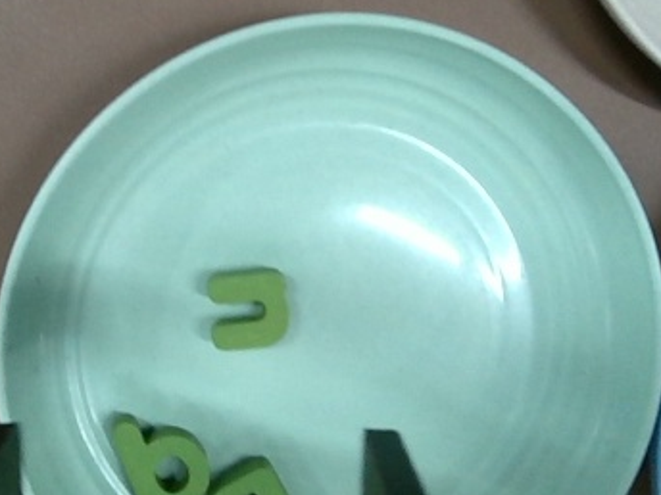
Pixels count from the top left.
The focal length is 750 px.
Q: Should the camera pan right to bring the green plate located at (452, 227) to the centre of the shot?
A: yes
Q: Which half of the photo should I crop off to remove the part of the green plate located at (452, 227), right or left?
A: right
